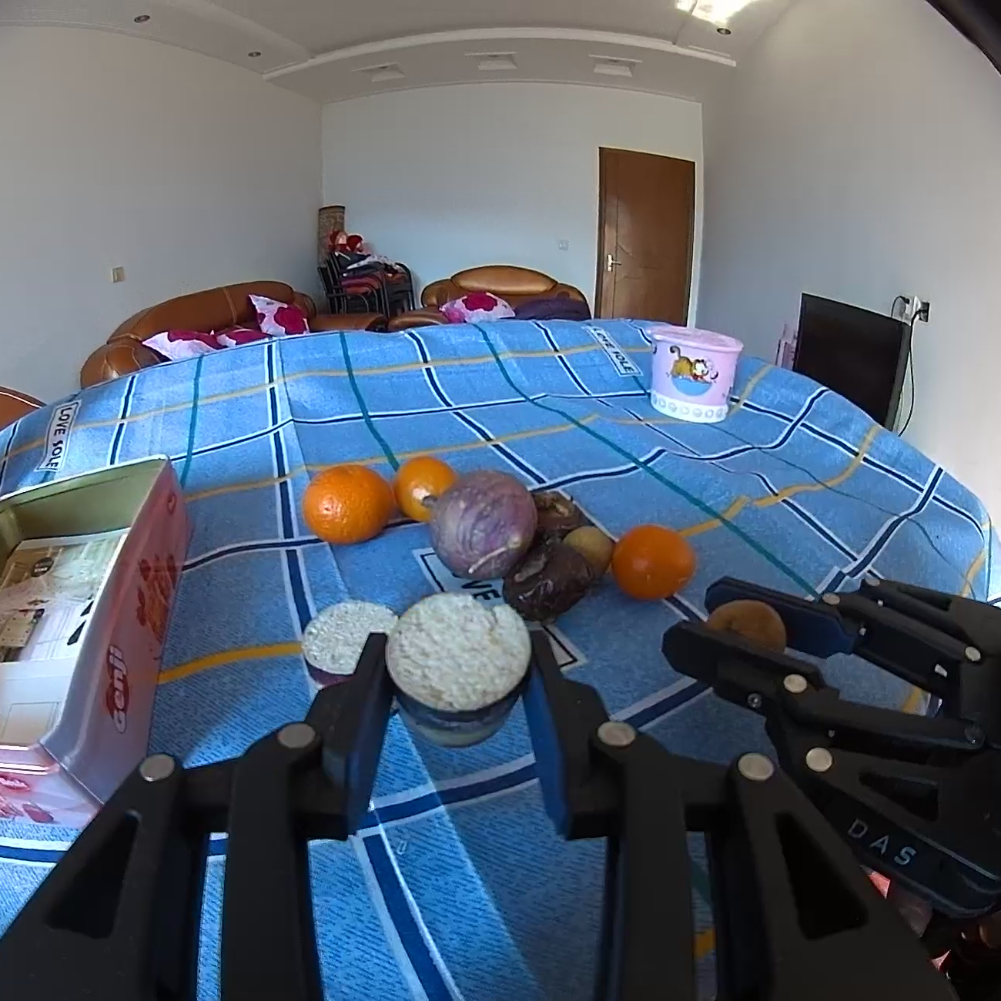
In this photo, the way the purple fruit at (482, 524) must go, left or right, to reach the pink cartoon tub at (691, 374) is right.
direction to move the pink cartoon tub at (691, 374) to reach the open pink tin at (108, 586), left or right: left
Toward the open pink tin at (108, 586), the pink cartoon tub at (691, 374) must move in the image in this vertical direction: down.
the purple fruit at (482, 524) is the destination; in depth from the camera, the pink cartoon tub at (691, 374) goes closer
